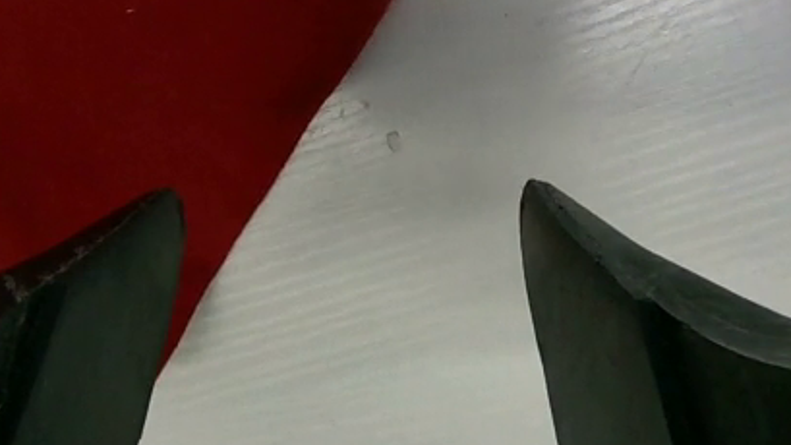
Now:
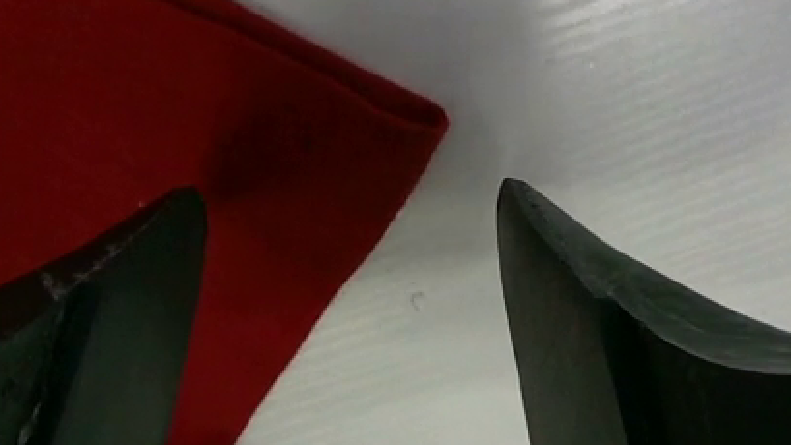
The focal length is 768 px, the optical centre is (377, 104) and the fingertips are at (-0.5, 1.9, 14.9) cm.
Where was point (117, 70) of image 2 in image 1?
out of view
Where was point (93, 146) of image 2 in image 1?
out of view
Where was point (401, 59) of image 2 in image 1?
out of view
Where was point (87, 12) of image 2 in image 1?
out of view
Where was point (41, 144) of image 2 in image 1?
out of view
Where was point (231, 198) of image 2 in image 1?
[216, 8]
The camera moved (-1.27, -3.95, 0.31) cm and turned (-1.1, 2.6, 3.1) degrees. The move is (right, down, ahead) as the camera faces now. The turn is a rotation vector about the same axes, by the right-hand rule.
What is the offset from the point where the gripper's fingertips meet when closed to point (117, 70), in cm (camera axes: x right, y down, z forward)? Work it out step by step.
Same point in image 1: out of view, so can't triangulate
Estimated depth ~ 14.1 cm
Right of the camera = (x - centre x) * depth / focal length = (117 - 377) * 14.1 / 768 = -4.8 cm
Down from the camera = (y - centre y) * depth / focal length = (70 - 104) * 14.1 / 768 = -0.6 cm
From the fingertips = (right, down, depth) - fingertips = (-4.8, -0.6, 14.1) - (-0.5, 1.9, 14.9) = (-4.3, -2.5, -0.8) cm
If I closed now, would that point be between the fingertips? no
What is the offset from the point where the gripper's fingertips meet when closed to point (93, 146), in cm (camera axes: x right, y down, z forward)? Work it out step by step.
Same point in image 1: out of view, so can't triangulate
Estimated depth ~ 14.8 cm
Right of the camera = (x - centre x) * depth / focal length = (93 - 377) * 14.8 / 768 = -5.5 cm
Down from the camera = (y - centre y) * depth / focal length = (146 - 104) * 14.8 / 768 = 0.8 cm
From the fingertips = (right, down, depth) - fingertips = (-5.5, 0.8, 14.8) - (-0.5, 1.9, 14.9) = (-5.0, -1.1, -0.1) cm
If I closed now, would that point be between the fingertips? maybe
